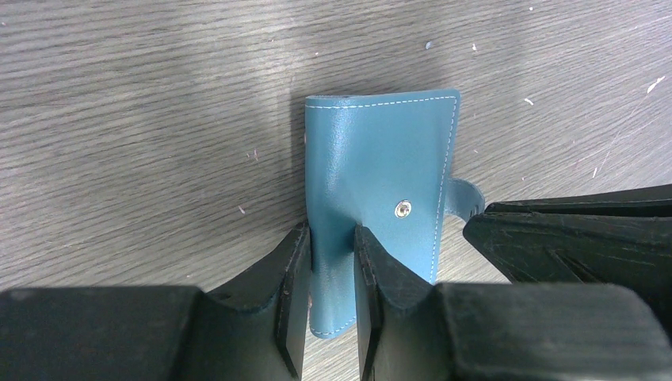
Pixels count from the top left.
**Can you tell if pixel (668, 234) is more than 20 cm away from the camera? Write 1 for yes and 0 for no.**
0

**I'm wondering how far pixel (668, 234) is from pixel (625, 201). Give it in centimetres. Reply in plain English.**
The straight-line distance between pixel (625, 201) and pixel (668, 234) is 2.4 cm.

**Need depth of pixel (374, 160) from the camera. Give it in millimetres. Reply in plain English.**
Along the camera's viewing axis, pixel (374, 160) is 136 mm out.

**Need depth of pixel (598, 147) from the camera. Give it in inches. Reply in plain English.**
Pixel (598, 147) appears at a camera distance of 10.5 in.

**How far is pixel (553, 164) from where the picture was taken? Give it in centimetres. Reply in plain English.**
The z-distance from the camera to pixel (553, 164) is 24.0 cm.

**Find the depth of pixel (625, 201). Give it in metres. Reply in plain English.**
The estimated depth of pixel (625, 201) from the camera is 0.121 m.

